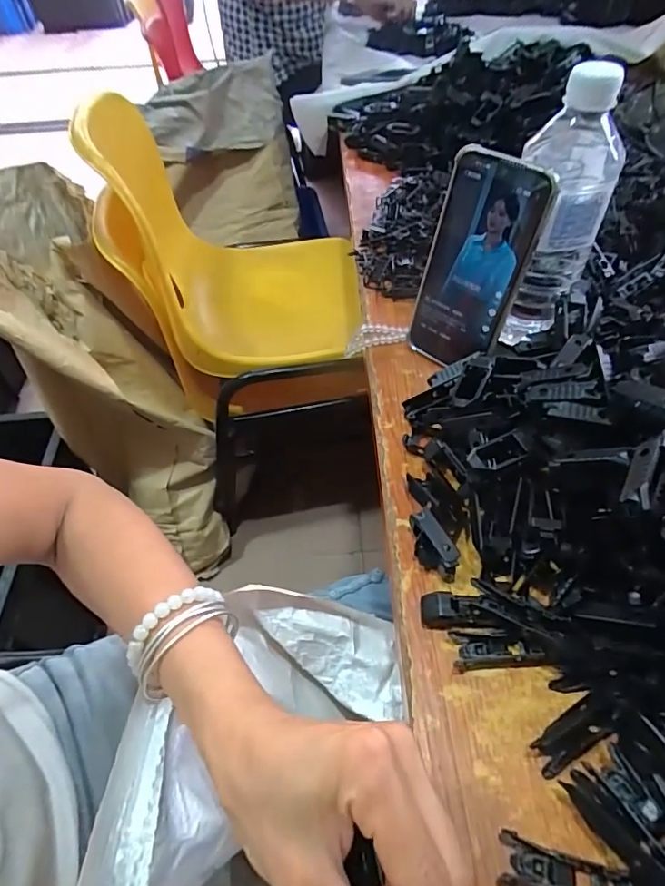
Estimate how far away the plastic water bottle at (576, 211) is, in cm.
39.6
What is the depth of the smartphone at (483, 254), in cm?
40.8
